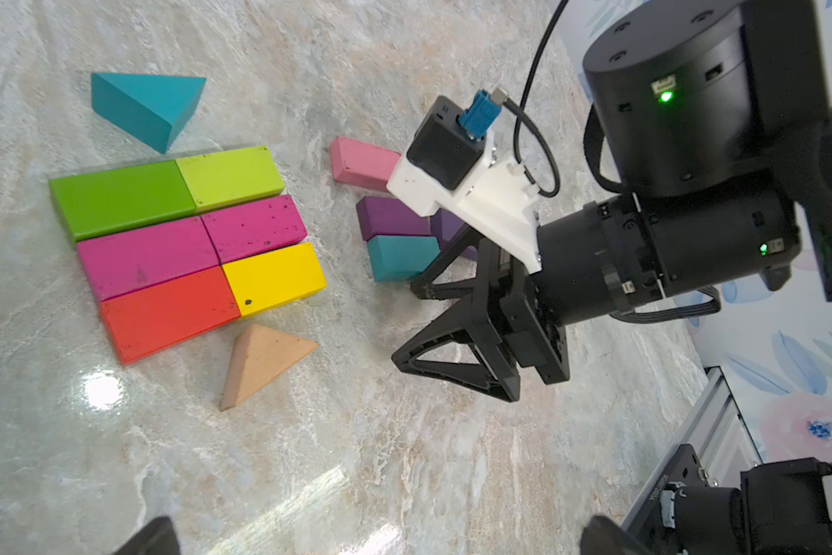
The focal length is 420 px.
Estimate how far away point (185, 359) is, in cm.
22.7
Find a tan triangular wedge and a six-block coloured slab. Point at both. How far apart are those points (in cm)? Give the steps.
Tan triangular wedge: at (262, 359), depth ≈ 22.1 cm
Six-block coloured slab: at (187, 235), depth ≈ 23.0 cm
Difference in the image plane ≈ 7.6 cm
Depth difference = 23.0 - 22.1 = 0.9 cm
Straight-line distance = sqrt(difference in the image plane^2 + depth difference^2) = sqrt(7.6^2 + 0.9^2) = 7.7 cm
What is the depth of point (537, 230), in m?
0.247
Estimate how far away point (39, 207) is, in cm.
20.8
